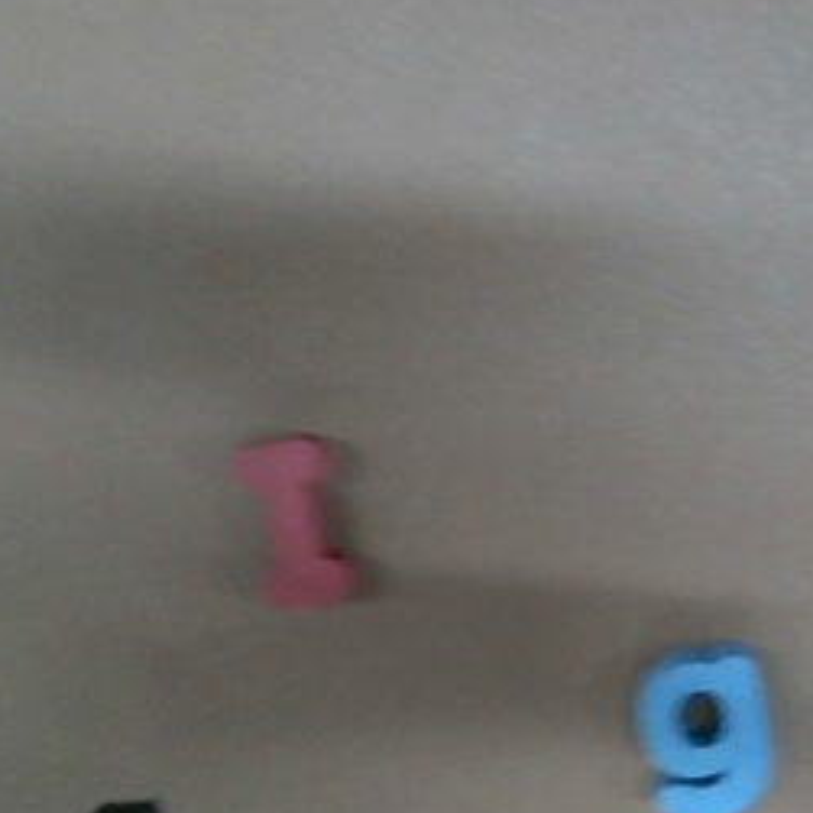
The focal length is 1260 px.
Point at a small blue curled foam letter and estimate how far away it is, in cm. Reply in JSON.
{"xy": [704, 733], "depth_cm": 24.8}
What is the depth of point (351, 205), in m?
0.23
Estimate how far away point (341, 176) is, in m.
0.23
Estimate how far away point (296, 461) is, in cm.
23.4
